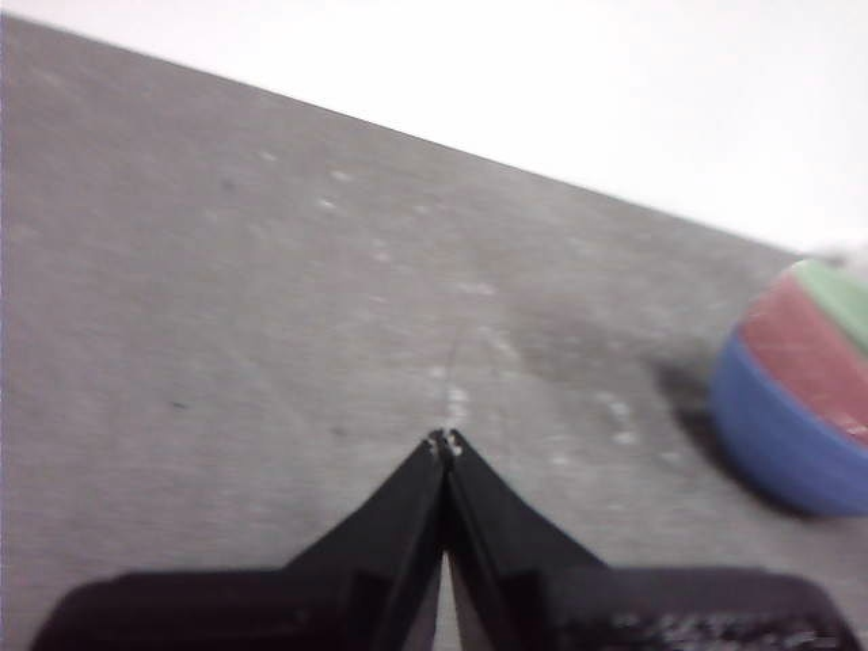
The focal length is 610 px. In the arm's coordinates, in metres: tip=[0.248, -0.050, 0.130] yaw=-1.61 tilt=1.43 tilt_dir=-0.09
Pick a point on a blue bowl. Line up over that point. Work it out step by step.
Blue bowl: pixel (788, 450)
Spot straight below the gripper: below the picture
Error right in the picture: about 0.244 m
Error up in the picture: about 0.181 m
Picture right, in the arm's axes = (cos(yaw), sin(yaw)) = (cos(-1.61), sin(-1.61)) = (-0.039, -0.999)
Picture up, in the arm's axes = (-sin(yaw), cos(yaw)) = (0.999, -0.039)
Move = error right * picture right + error up * picture up = 0.244 * (-0.039, -0.999) + 0.181 * (0.999, -0.039) = (0.171, -0.251) m
Goal = tip + move = (0.248, -0.050) + (0.171, -0.251) = (0.419, -0.301) m
Distance to move = sqrt(0.171^2 + (-0.251)^2) = 0.304 m
Lined up before moving (within 0.02 m)? 0.304 >= 0.02, so no
